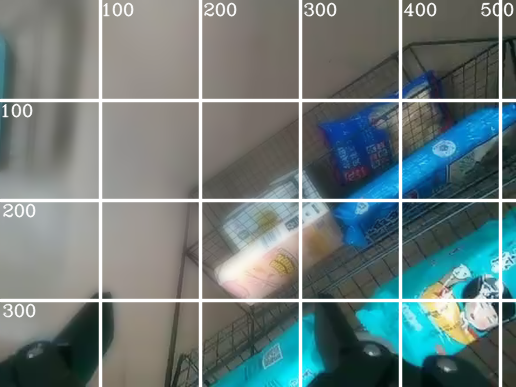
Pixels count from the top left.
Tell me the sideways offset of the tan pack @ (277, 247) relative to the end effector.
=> right: 57 millimeters
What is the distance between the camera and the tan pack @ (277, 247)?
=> roughly 394 millimeters
